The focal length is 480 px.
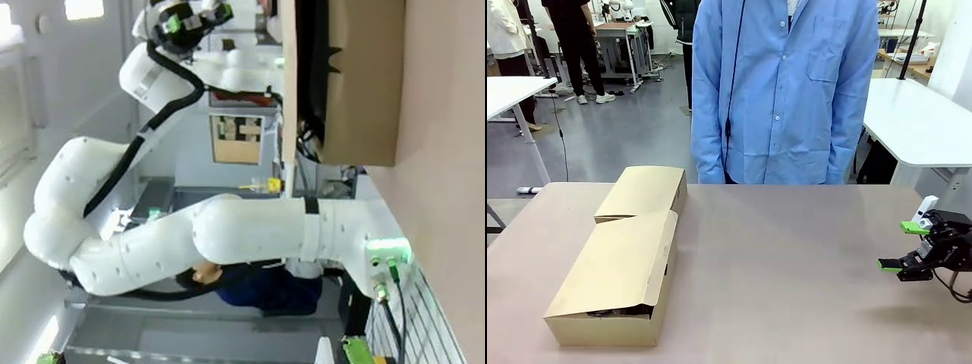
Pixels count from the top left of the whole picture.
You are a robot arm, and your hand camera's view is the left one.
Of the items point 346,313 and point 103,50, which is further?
point 103,50

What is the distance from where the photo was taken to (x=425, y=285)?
74.8cm

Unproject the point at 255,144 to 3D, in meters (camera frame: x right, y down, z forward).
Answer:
(0.097, -0.265, 3.444)

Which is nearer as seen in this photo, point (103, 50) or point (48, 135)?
point (48, 135)

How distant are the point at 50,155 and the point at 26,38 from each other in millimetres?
970

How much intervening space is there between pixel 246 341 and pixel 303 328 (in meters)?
0.53

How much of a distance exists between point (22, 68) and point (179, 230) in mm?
2922

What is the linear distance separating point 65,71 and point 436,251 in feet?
13.50

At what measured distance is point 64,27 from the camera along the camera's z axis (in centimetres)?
391.5

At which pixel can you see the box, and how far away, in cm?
(362, 34), 50.6 cm

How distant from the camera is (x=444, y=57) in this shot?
0.39 m

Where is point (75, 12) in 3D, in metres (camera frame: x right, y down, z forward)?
(-1.527, -1.650, 4.181)

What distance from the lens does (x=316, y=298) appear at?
3.05 meters

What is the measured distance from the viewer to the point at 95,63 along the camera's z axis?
474.6 cm

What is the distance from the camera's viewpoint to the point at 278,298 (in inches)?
119.29

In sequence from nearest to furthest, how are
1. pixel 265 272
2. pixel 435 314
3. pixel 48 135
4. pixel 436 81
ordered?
1. pixel 436 81
2. pixel 435 314
3. pixel 265 272
4. pixel 48 135

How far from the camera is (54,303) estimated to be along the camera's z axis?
355.9 centimetres

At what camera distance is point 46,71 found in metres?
3.58
